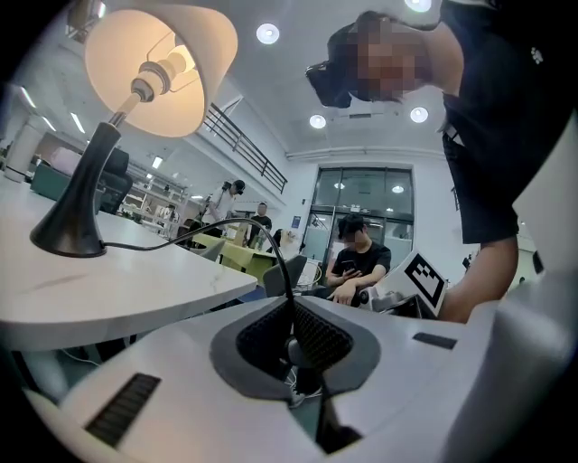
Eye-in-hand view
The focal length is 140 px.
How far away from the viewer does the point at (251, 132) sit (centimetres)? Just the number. 358.0
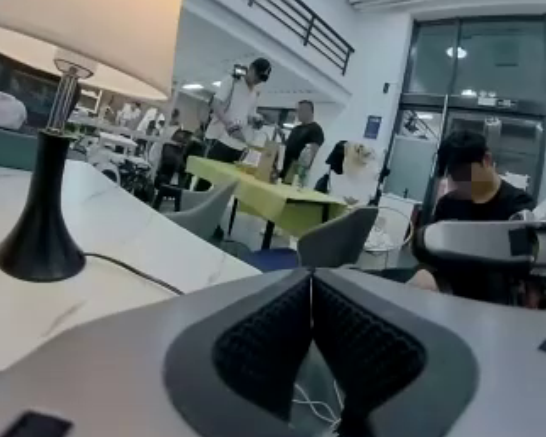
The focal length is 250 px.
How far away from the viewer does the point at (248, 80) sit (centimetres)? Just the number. 199.7
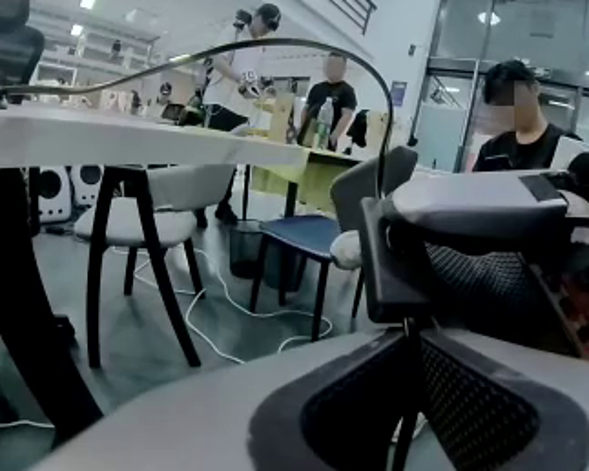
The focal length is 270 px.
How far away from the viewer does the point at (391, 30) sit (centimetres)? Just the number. 377.9
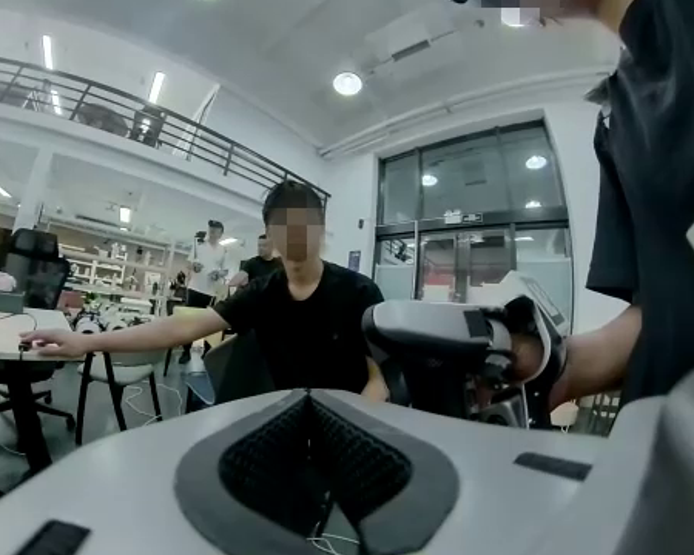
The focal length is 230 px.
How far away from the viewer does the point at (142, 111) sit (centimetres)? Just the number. 226.1
